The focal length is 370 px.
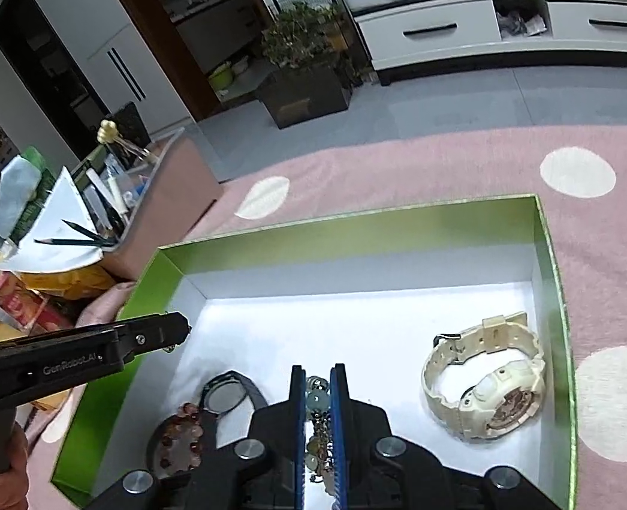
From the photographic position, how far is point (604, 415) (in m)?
0.136

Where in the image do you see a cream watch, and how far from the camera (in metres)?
(488,378), 0.144 metres

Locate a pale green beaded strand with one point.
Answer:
(317,401)

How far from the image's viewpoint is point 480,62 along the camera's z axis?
4.439 ft

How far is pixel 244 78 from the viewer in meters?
2.910

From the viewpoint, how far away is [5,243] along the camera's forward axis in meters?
0.438

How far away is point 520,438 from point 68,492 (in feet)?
0.887

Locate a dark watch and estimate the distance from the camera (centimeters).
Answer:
(230, 396), 23.1 centimeters

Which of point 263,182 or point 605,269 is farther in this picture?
point 263,182

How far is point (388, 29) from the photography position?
4.452 ft

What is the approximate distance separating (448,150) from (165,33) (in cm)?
259.0

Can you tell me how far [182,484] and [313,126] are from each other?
1644 millimetres

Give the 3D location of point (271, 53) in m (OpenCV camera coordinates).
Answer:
(-0.215, -1.021, 1.664)

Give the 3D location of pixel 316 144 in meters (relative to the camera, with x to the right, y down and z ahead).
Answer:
(0.010, -0.445, 1.449)

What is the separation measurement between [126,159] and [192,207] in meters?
0.116

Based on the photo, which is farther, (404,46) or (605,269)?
(404,46)

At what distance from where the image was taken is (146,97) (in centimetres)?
240.6

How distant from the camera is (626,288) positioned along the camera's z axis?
0.173m

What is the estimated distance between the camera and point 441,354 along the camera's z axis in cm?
18.9

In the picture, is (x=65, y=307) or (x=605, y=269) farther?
(x=65, y=307)
